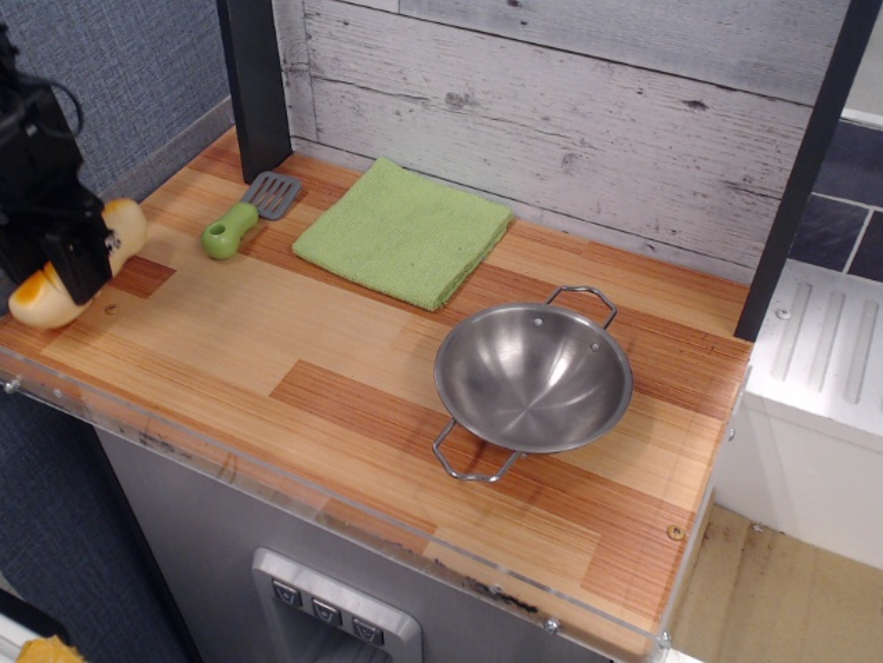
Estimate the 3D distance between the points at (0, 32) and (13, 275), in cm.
13.1
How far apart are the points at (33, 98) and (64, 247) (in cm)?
7.2
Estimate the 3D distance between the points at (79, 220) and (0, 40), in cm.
8.9
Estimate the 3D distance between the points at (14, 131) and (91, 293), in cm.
9.5
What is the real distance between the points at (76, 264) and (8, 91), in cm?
8.7
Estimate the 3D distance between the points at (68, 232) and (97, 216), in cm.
2.0
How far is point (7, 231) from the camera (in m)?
0.444
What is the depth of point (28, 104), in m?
0.401
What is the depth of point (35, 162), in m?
0.412
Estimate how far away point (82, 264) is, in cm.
44.5
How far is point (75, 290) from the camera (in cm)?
44.3
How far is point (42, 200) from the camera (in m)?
0.414
